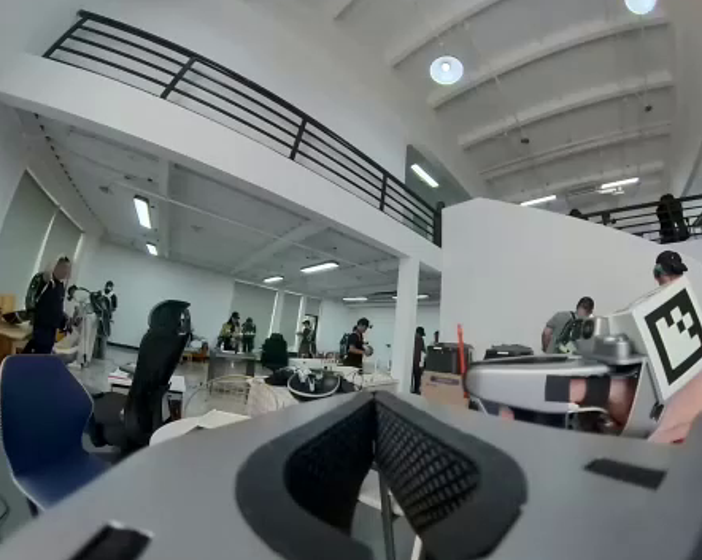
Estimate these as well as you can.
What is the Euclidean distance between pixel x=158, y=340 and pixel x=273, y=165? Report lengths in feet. 6.4
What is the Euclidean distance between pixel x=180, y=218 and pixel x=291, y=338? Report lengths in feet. 13.8
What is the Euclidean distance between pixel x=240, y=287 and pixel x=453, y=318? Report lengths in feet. 17.2
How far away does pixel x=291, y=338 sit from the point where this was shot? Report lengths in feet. 21.7
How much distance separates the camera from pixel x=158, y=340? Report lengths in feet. 3.3
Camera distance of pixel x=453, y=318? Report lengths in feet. 12.4
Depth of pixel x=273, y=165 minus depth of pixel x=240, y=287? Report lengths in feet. -12.7
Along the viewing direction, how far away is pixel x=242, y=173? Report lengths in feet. 6.8
